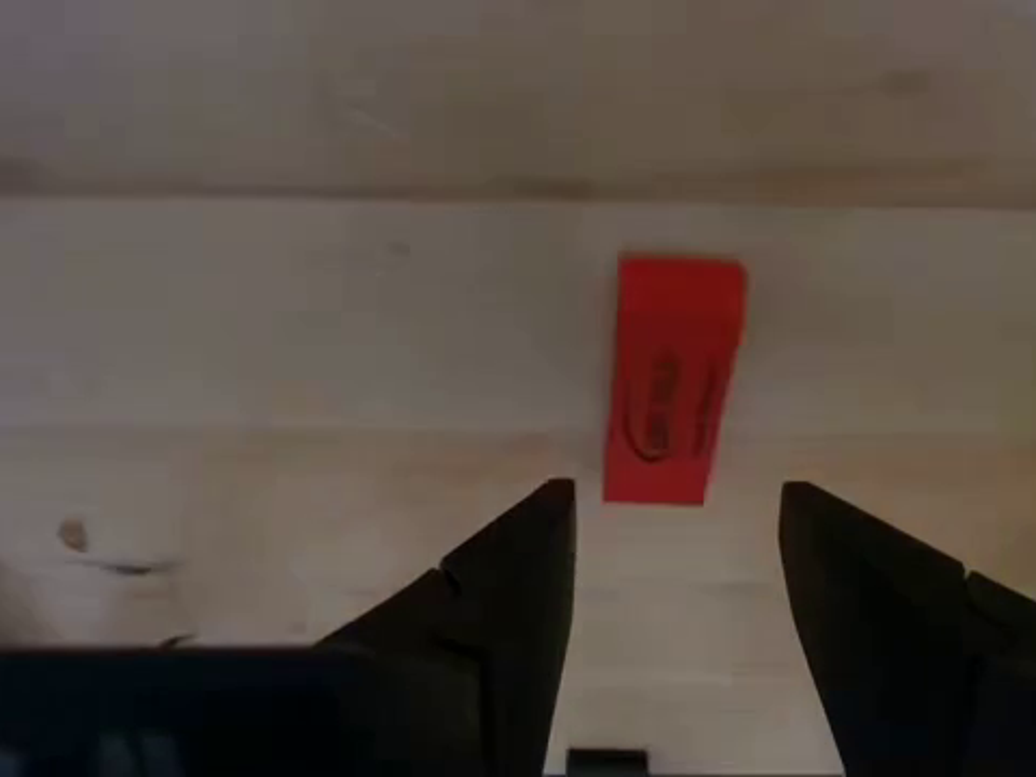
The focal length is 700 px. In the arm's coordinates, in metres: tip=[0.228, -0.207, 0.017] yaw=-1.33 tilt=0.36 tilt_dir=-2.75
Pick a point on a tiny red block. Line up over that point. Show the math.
Tiny red block: at (674, 378)
Spot straight below the gripper: (672, 427)
Offset right in the image ~ -0.001 m
Offset up in the image ~ 0.010 m
Image right, in the arm's axes = (cos(yaw), sin(yaw)) = (cos(-1.33), sin(-1.33)) = (0.238, -0.971)
Image up, in the arm's axes = (-sin(yaw), cos(yaw)) = (0.971, 0.238)
Move = offset right * image right + offset up * image up = -0.001 * (0.238, -0.971) + 0.010 * (0.971, 0.238) = (0.009, 0.003) m
Target = tip + move = (0.228, -0.207) + (0.009, 0.003) = (0.237, -0.204) m
Distance to move = sqrt(0.009**2 + 0.003**2) = 0.009 m
Lined up to begin with (within 0.02 m)? 0.009 < 0.02, so yes
